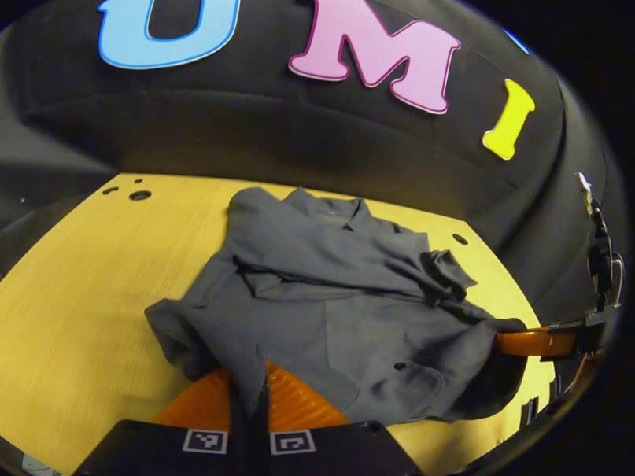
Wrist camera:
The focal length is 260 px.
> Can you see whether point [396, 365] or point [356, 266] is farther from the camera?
point [356, 266]
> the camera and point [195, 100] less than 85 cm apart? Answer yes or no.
yes
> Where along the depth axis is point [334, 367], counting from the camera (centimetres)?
24.7
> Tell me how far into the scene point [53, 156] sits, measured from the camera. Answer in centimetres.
35.4
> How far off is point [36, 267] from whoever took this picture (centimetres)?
21.1
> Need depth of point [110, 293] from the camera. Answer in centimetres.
23.8
